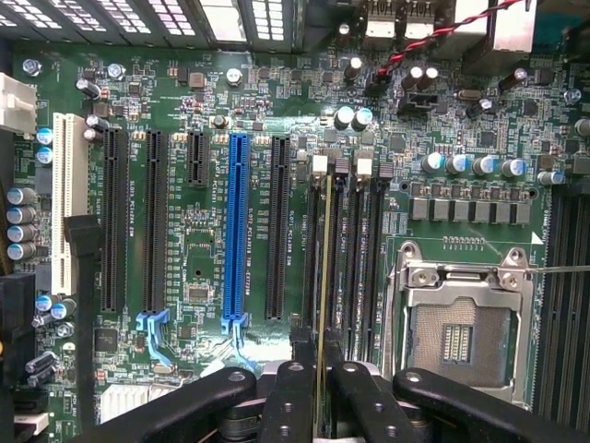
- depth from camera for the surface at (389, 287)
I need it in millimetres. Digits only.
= 187
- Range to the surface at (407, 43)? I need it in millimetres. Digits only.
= 172
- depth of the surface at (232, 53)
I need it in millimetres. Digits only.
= 181
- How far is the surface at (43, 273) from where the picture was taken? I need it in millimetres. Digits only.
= 183
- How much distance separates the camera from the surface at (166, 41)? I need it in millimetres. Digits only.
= 173
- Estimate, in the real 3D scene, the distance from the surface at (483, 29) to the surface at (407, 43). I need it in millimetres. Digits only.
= 33
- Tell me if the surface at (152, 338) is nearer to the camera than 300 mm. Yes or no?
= Yes
